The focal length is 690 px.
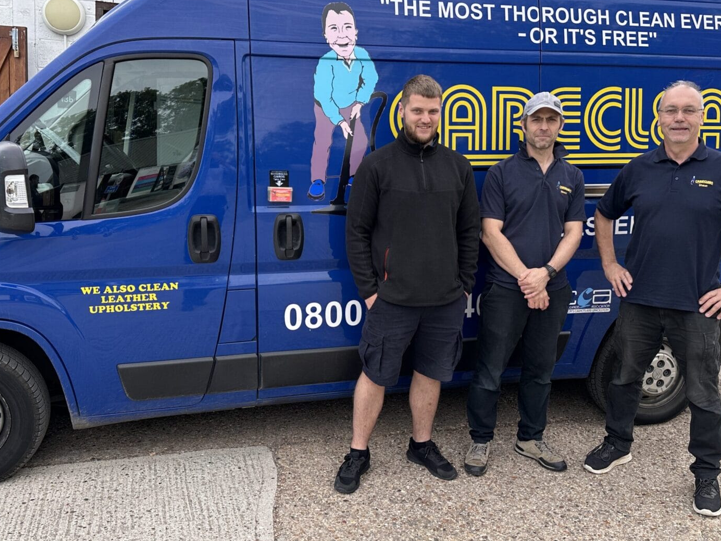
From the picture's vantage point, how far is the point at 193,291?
3198 millimetres

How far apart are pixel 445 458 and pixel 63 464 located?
1.86 metres

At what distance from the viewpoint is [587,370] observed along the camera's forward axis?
385cm

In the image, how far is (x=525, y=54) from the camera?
344 centimetres

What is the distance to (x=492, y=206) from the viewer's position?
3212 millimetres

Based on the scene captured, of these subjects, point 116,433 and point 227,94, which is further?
point 116,433

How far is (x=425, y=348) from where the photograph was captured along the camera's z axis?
127 inches

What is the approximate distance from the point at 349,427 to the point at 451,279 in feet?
4.08

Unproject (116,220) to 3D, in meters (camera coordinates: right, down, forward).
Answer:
(-1.07, -0.22, 3.07)

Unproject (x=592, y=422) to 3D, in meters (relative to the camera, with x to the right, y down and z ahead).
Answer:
(1.34, 0.88, 4.03)

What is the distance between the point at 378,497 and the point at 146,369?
1.21 meters

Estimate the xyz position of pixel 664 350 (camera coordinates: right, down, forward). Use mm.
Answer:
(1714, 449, 3892)

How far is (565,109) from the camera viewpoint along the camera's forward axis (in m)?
3.53

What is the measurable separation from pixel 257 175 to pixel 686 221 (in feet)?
6.32

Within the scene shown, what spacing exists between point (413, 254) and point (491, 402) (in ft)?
3.04

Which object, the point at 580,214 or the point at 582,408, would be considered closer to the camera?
the point at 580,214

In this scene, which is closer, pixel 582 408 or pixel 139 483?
pixel 139 483

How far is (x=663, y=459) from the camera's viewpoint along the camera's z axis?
358 centimetres

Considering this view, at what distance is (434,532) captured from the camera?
2.91 metres

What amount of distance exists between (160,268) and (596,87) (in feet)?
7.78

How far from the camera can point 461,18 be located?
334 centimetres
